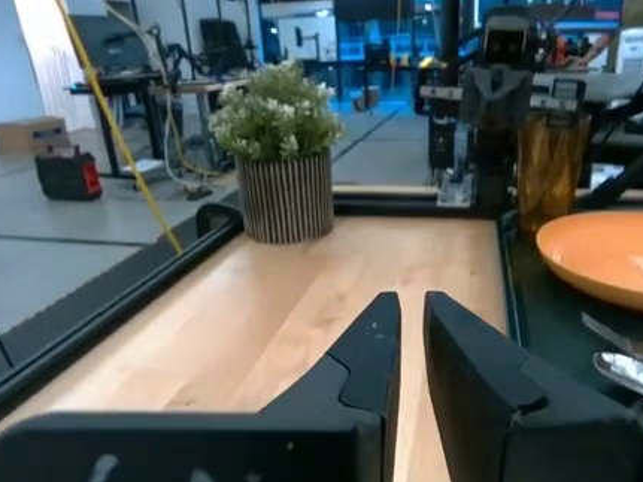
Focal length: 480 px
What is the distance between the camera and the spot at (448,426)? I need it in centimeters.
8.3 cm.
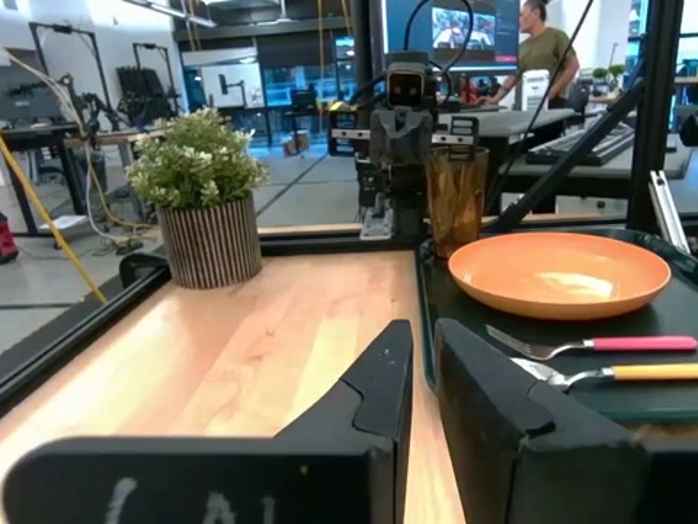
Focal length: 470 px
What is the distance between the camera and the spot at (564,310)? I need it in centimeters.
45.1 cm.
